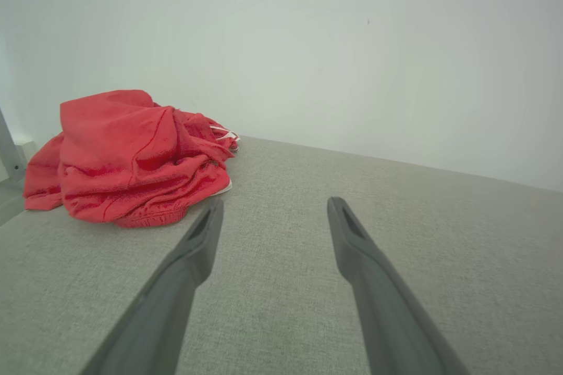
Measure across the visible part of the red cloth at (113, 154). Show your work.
Physical size ≈ 23.5 cm
Opposite edges: (48, 142), (229, 178)
Size in the image = √((229 − 48)² + (178 − 142)²) = 185 px
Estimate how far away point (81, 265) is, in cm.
22.5
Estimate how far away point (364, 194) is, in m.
0.347
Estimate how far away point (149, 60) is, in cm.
64.9
